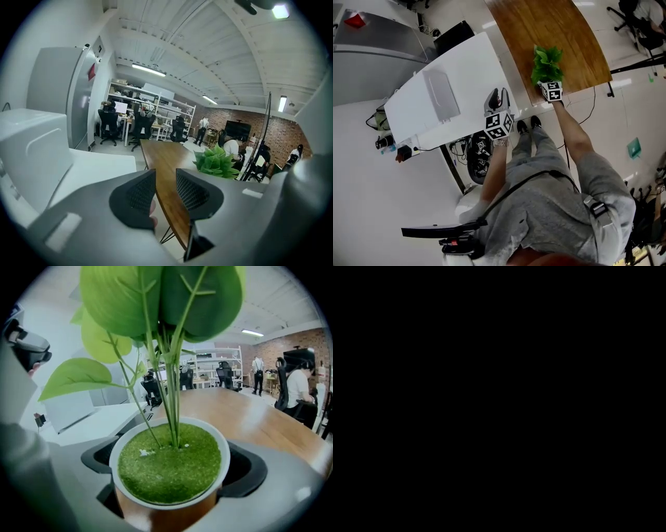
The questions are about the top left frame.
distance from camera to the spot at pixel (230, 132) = 10.9 feet
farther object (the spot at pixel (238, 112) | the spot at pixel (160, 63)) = the spot at pixel (238, 112)
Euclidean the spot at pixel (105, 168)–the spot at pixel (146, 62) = 10.9 feet
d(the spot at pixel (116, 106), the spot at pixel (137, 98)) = 3.0 feet
